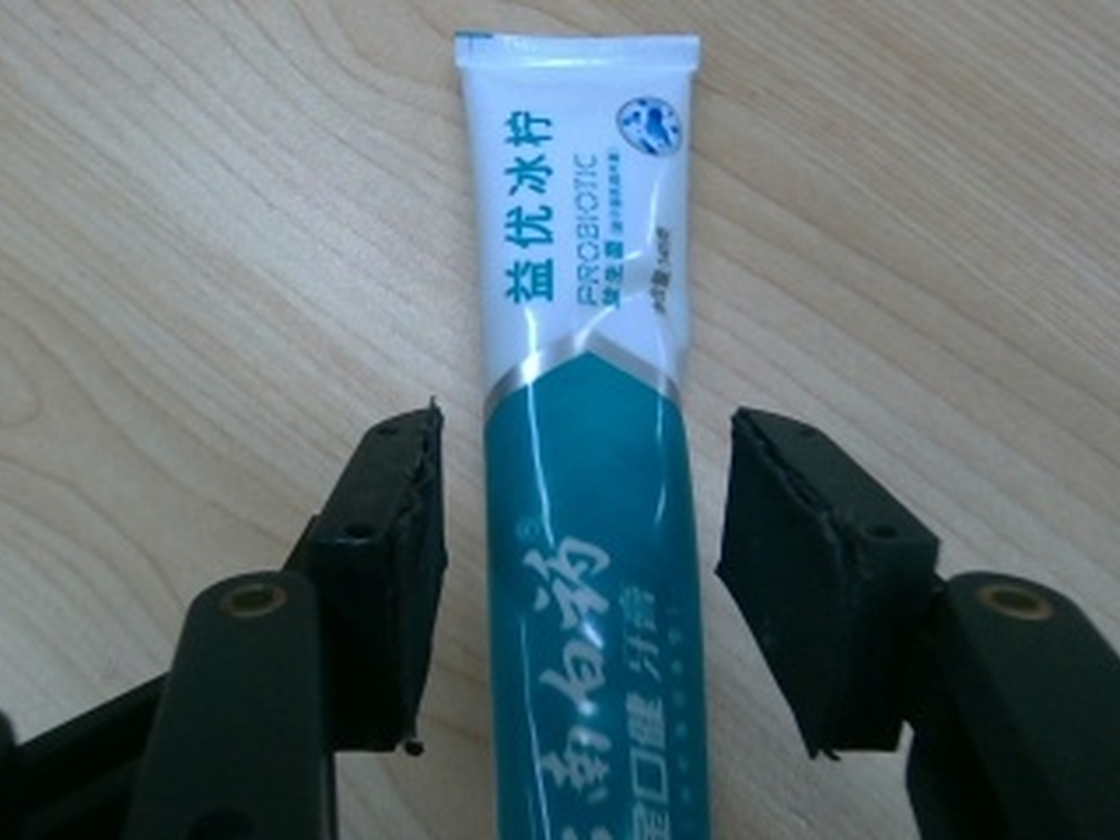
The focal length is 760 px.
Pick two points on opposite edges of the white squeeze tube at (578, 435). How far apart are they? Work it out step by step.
True size ≈ 3.2 cm
Endpoints: (489, 436), (685, 434)
Size in pixels = sqrt((685 - 489)^2 + (436 - 434)^2) = 196 px
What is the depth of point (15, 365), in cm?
14.3
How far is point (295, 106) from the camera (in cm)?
15.2
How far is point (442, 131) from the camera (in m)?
0.15
